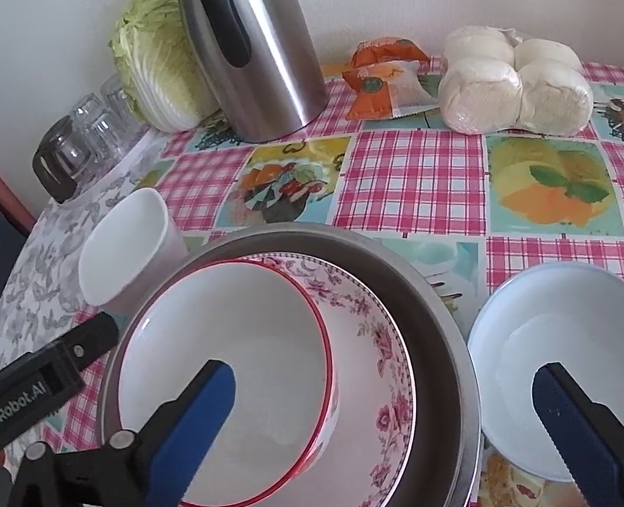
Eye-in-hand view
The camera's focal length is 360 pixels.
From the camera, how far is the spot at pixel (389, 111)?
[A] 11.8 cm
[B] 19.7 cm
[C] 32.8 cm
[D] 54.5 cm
[C]
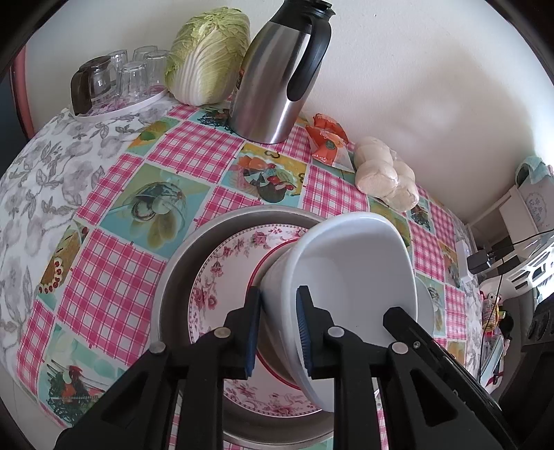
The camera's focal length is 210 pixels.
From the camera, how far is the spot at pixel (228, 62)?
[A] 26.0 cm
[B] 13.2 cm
[A]
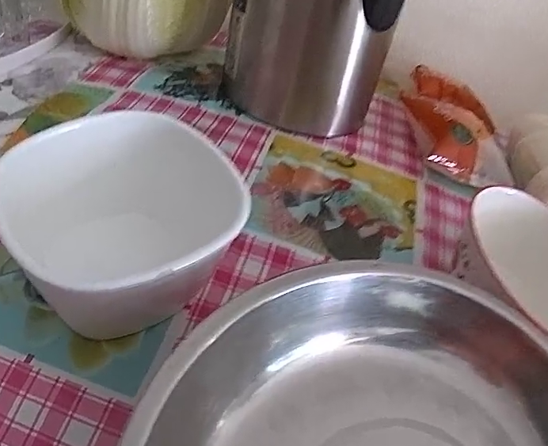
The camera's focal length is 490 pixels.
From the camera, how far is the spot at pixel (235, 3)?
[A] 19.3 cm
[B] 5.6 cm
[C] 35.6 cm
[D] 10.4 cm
[C]
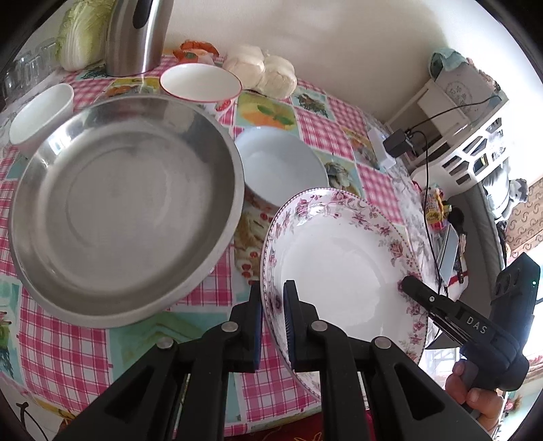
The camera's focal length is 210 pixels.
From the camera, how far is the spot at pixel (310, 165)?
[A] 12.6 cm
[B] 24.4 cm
[B]
